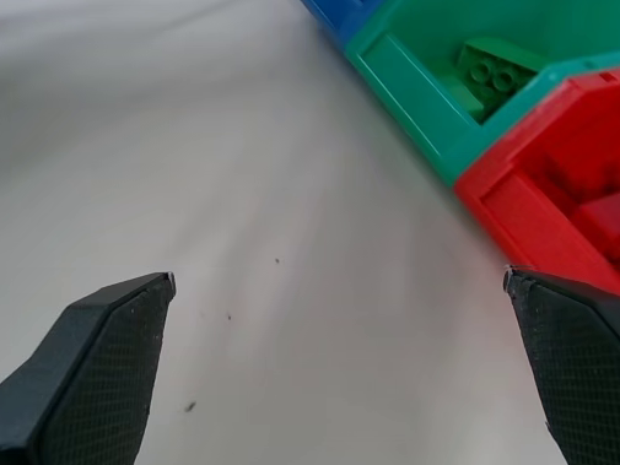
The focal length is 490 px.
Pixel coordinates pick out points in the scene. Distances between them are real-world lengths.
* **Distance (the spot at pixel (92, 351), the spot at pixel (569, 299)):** 2.9 inches
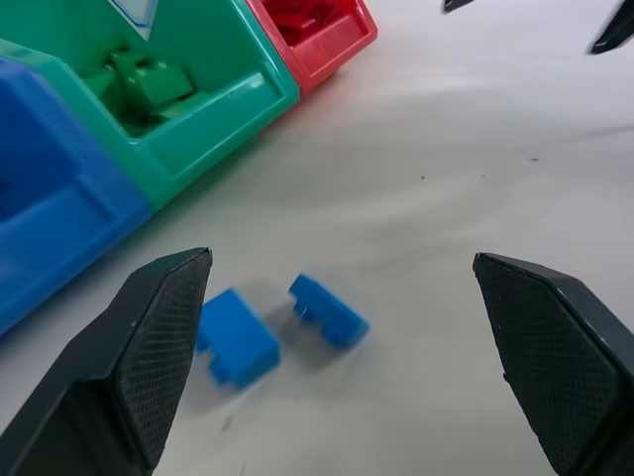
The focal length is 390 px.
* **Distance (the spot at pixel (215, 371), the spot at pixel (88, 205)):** 3.0 inches
